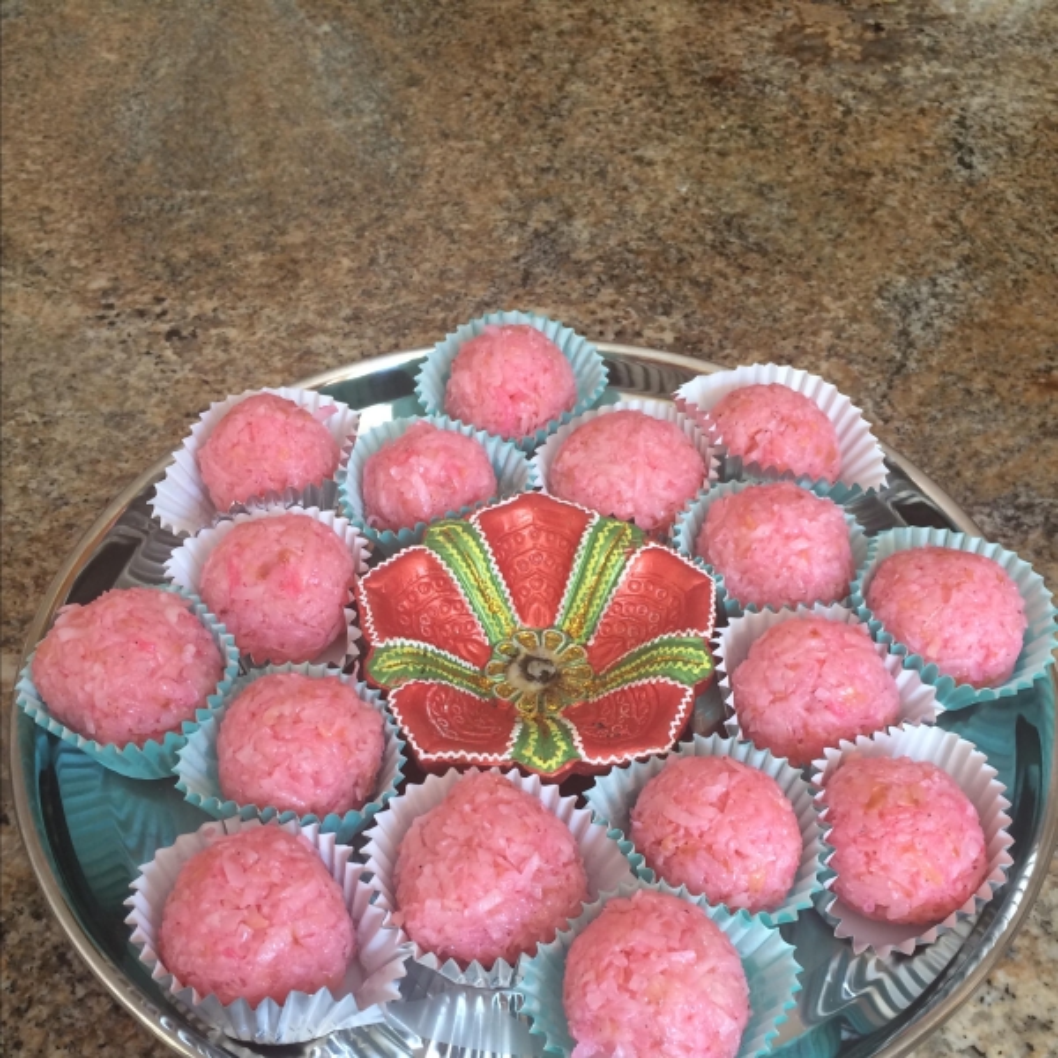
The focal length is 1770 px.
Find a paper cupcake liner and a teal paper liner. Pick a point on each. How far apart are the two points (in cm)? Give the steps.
Paper cupcake liner: pixel (298, 1005), depth ≈ 35.4 cm
Teal paper liner: pixel (785, 774), depth ≈ 39.5 cm
Offset in the image plane ≈ 11.1 cm
Depth offset = 39.5 - 35.4 = 4.1 cm
Straight-line distance = √(offset in the image plane² + depth offset²) = √(11.1² + 4.1²) = 11.8 cm
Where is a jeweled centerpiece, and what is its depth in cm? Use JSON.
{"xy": [536, 639], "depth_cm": 43.9}
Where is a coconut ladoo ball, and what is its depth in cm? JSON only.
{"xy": [256, 919], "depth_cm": 35.7}
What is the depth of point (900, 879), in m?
0.374
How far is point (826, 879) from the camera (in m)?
0.379
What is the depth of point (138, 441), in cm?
55.6
